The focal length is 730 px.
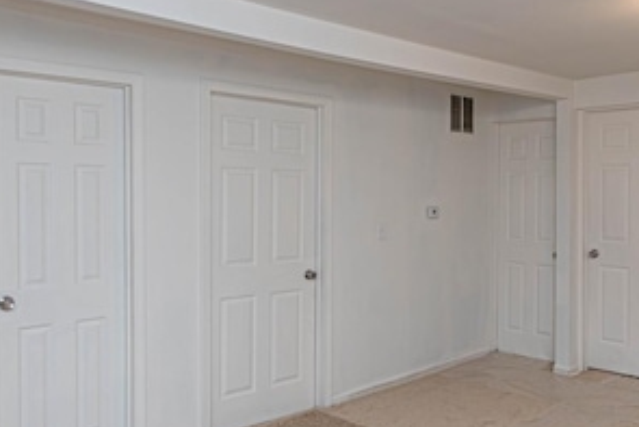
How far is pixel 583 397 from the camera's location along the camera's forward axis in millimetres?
4606

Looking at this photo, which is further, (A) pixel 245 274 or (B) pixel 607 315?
(B) pixel 607 315

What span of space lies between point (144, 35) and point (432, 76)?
1515 millimetres

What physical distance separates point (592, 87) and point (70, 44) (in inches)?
135

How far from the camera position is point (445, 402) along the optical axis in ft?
15.3

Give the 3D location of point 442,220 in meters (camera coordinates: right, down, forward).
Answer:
(0.96, 0.05, 5.59)

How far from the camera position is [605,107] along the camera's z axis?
512cm

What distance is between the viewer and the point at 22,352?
11.5ft

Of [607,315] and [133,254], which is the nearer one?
[133,254]

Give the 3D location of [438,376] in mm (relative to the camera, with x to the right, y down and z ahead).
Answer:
(897, 1225, 5346)

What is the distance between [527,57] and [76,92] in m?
2.50

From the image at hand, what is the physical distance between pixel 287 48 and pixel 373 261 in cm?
191

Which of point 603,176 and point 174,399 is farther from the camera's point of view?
point 603,176

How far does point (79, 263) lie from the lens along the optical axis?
145 inches

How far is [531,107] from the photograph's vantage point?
573cm

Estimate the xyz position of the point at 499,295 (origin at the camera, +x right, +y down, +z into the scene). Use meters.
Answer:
(1.53, 0.70, 6.03)

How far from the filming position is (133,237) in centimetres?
380

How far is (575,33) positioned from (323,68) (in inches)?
62.0

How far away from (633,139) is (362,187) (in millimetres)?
2001

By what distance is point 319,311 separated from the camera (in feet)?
15.4

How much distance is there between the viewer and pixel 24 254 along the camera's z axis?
3512mm
